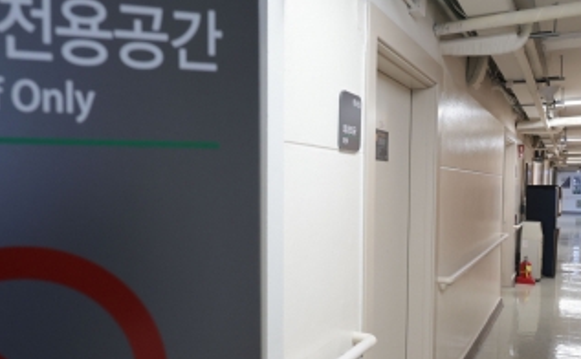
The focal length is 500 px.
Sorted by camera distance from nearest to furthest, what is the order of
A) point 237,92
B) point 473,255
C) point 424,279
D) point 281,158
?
point 237,92 → point 281,158 → point 424,279 → point 473,255

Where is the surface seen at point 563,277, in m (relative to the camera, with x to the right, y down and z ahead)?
(4.95, 1.84, 9.62)

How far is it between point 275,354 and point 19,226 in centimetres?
109

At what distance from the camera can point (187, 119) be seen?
722 mm

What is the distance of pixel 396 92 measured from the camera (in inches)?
139

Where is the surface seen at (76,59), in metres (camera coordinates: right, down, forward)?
(-0.29, -0.16, 0.64)

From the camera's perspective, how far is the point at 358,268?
2354 millimetres

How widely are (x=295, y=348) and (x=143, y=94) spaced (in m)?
1.33

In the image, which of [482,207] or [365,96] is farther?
[482,207]

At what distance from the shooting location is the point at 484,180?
19.3ft

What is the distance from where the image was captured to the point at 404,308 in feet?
12.0

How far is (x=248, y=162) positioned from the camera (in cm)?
77

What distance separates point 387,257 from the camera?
11.3ft

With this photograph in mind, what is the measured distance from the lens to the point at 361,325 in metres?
2.39

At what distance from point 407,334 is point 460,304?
1.21m

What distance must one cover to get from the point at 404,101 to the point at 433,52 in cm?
41

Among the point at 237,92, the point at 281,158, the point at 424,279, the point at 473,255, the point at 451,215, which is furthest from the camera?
the point at 473,255

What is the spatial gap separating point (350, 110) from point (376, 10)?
64 cm

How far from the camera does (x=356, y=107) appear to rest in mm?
2282

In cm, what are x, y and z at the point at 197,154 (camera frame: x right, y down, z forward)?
(-14, -4, 73)

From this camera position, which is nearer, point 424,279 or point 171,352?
point 171,352

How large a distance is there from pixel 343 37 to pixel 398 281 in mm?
1999

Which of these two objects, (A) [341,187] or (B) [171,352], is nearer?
(B) [171,352]
